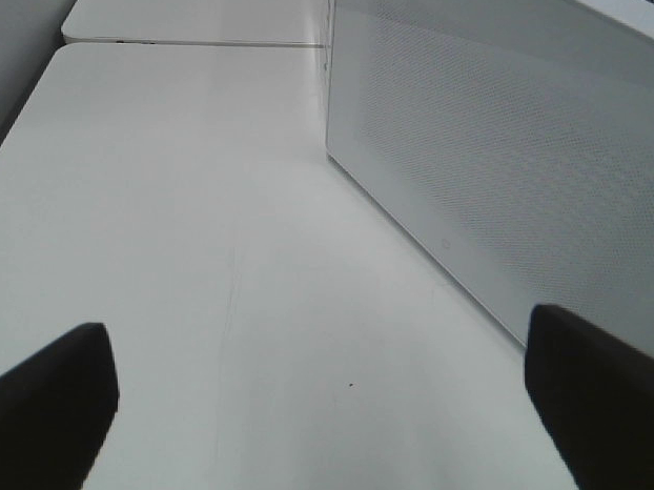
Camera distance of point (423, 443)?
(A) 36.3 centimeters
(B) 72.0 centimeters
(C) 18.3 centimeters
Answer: (A) 36.3 centimeters
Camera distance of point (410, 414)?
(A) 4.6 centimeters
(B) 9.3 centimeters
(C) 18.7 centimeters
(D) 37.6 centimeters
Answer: (D) 37.6 centimeters
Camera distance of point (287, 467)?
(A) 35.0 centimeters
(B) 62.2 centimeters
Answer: (A) 35.0 centimeters
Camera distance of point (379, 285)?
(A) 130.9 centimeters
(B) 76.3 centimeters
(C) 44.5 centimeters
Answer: (C) 44.5 centimeters
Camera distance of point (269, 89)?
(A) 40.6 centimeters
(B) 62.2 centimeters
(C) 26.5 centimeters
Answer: (B) 62.2 centimeters
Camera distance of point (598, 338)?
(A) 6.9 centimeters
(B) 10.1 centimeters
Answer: (B) 10.1 centimeters
